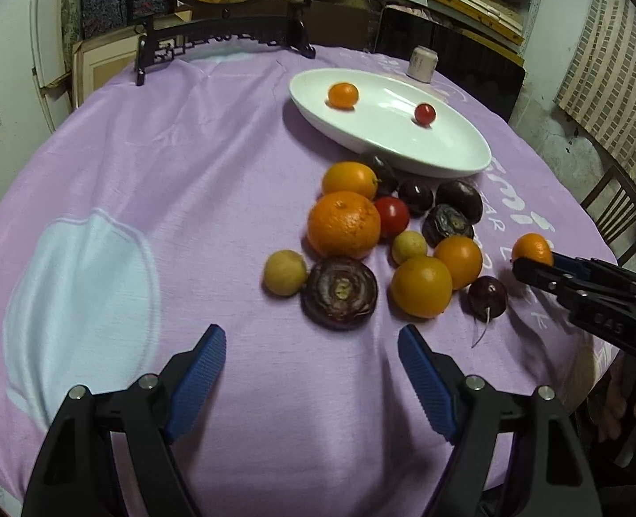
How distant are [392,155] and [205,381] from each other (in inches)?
8.00

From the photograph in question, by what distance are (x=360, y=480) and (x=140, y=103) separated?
0.455 metres

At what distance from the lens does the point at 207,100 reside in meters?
0.279

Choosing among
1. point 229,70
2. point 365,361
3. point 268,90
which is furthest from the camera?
point 229,70

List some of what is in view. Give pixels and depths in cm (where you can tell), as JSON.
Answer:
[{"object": "chair", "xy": [617, 208]}, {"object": "purple tablecloth", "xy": [177, 173], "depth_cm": 19.4}]

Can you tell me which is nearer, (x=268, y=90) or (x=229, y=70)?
(x=268, y=90)

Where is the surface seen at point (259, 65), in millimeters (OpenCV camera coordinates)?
(-106, -360, 409)

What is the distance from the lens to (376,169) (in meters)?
0.195

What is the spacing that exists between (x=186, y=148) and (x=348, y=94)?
19.4 centimetres

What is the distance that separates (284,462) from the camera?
0.311 feet

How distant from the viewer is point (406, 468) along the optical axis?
3.82 inches

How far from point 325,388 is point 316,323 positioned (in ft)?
0.117

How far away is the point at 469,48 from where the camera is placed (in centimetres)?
101.3

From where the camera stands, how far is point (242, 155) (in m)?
0.211

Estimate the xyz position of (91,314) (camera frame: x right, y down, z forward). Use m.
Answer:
(-0.127, 0.032, 0.112)

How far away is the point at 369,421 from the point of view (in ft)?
0.371

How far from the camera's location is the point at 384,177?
197 millimetres

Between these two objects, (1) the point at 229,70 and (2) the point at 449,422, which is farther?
(1) the point at 229,70
